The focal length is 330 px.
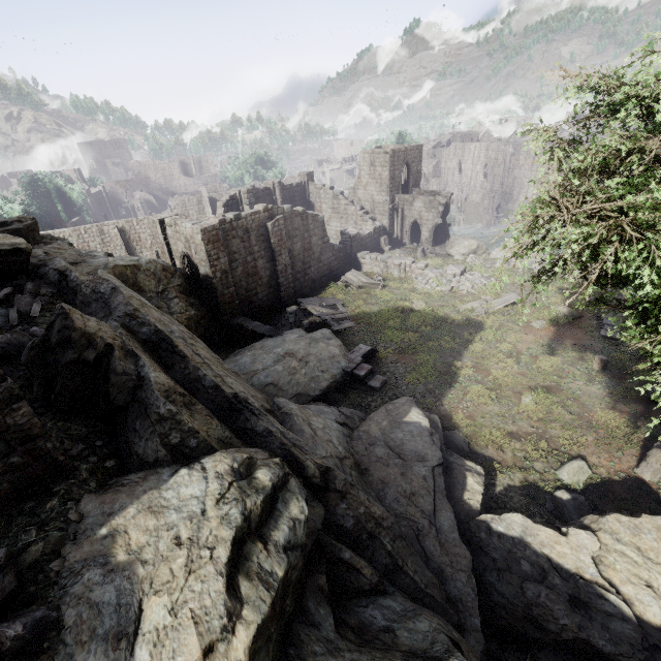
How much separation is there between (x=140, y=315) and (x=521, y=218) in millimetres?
10200

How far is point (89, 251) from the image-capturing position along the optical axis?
18.4m

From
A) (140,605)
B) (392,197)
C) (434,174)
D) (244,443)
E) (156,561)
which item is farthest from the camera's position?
(434,174)

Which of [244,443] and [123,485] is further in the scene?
[244,443]

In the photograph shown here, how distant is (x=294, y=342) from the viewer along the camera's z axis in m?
17.2

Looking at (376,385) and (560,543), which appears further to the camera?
(376,385)

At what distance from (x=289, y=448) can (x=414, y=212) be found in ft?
112

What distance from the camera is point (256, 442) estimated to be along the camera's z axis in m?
7.49

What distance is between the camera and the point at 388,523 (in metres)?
6.82

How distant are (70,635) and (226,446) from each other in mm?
3363

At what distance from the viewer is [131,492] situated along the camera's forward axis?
4934 millimetres

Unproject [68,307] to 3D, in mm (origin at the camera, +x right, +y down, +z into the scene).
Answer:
(-5545, -492, 7000)

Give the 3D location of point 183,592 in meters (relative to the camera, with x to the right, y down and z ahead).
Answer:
(-1.68, 2.98, 3.77)

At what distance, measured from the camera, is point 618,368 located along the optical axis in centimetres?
1491

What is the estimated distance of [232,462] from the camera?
5352 millimetres

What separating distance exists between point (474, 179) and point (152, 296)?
65079 millimetres

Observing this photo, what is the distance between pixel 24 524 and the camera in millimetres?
4461

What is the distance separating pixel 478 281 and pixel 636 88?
18.9 meters

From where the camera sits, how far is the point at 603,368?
14.9m

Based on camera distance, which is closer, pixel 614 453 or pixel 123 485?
pixel 123 485

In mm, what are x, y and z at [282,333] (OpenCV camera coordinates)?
(-2852, 153, 19625)

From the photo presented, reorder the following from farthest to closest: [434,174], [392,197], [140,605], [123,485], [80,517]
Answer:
[434,174] > [392,197] > [123,485] > [80,517] > [140,605]

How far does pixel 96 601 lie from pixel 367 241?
1252 inches
